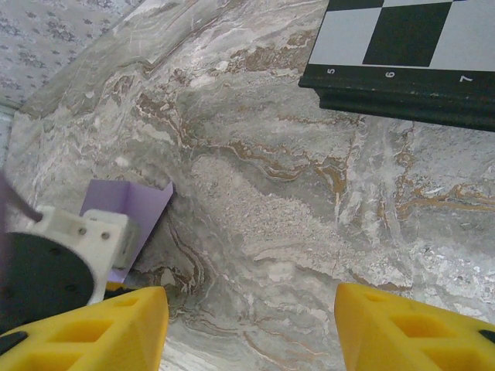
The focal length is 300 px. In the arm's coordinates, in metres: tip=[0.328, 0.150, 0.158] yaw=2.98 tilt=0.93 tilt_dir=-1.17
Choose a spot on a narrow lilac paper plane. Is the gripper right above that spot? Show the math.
Narrow lilac paper plane: pixel (141, 202)
Spot straight below the gripper: (372, 287)
Gap right in the picture ~ -0.245 m
Gap up in the picture ~ 0.095 m
Picture right, in the arm's axes = (cos(yaw), sin(yaw)) = (cos(2.98), sin(2.98)) = (-0.987, 0.161)
Picture up, in the arm's axes = (-sin(yaw), cos(yaw)) = (-0.161, -0.987)
Move = gap right * picture right + gap up * picture up = -0.245 * (-0.987, 0.161) + 0.095 * (-0.161, -0.987) = (0.227, -0.133) m
New position = tip + move = (0.328, 0.150) + (0.227, -0.133) = (0.555, 0.017) m
Distance to move = sqrt(0.227**2 + (-0.133)**2) = 0.263 m
Lined up (within 0.02 m)? 0.263 >= 0.02, so no
